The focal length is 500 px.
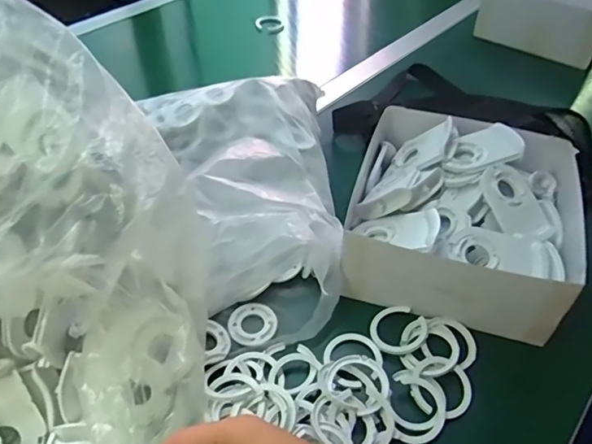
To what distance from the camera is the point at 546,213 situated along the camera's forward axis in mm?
483

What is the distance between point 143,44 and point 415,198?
2201 mm

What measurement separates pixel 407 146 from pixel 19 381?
43.0 centimetres

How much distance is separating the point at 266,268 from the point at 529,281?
217mm

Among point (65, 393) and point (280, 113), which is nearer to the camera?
point (65, 393)

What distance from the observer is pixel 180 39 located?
2741 millimetres

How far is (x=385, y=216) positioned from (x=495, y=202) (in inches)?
4.08

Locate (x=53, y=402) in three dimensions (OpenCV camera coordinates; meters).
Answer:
(-0.184, 0.137, 0.389)

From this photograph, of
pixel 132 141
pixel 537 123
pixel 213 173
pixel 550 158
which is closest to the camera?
pixel 132 141

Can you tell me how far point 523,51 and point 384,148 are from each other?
48.9 cm

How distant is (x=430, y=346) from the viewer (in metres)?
0.443

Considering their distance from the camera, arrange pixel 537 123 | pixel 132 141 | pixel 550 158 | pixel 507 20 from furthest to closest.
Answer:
pixel 507 20 > pixel 537 123 > pixel 550 158 > pixel 132 141

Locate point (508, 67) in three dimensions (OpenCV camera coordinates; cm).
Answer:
(37.2, -27.0, 85.8)

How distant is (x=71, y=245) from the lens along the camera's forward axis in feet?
1.286

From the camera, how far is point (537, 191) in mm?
497

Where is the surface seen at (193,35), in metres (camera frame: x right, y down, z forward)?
(-0.551, -1.010, 2.734)

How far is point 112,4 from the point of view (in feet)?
5.455

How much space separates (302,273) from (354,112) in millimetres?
280

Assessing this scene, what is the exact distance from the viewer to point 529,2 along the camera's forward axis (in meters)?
0.822

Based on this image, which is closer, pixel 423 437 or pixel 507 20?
pixel 423 437

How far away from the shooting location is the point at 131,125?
1.289ft

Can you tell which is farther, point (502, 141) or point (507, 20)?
point (507, 20)

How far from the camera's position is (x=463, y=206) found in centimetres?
46.7
